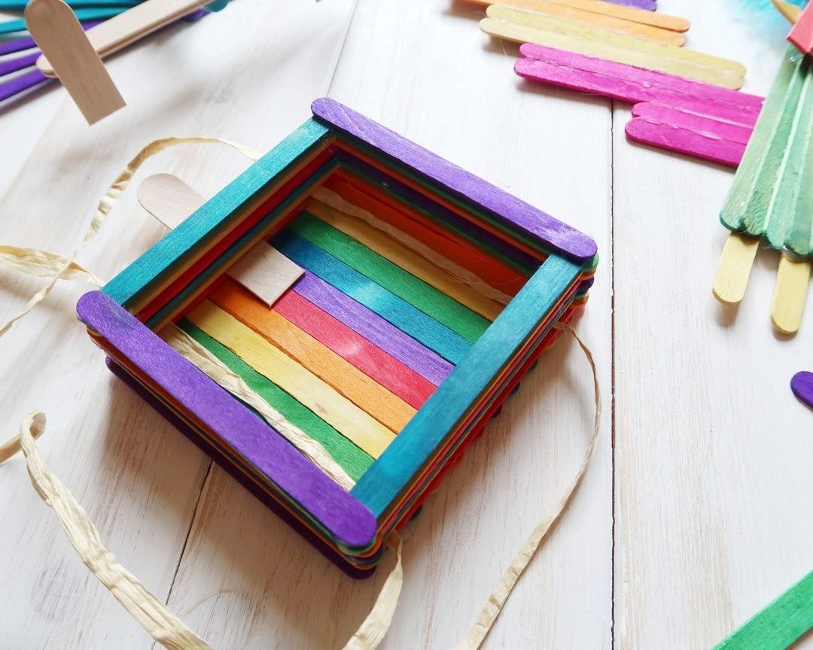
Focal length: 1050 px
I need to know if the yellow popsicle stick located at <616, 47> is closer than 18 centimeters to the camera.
No.
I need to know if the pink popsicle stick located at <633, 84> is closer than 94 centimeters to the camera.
Yes.
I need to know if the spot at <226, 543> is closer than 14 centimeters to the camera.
No.
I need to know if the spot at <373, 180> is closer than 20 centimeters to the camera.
No.
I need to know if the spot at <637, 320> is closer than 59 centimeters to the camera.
Yes.
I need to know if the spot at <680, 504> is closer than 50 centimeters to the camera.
Yes.
